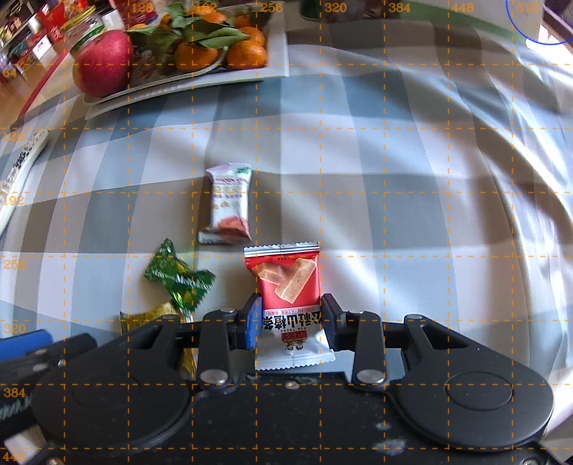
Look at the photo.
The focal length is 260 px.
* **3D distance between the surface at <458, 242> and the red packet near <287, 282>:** 139 mm.
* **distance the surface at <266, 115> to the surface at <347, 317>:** 193 mm.
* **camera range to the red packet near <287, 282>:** 137 mm.
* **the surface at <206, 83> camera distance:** 218 mm.
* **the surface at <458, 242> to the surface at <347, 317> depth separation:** 79 mm.
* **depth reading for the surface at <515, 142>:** 196 mm.
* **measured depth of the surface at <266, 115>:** 224 mm.
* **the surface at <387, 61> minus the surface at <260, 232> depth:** 54 mm.
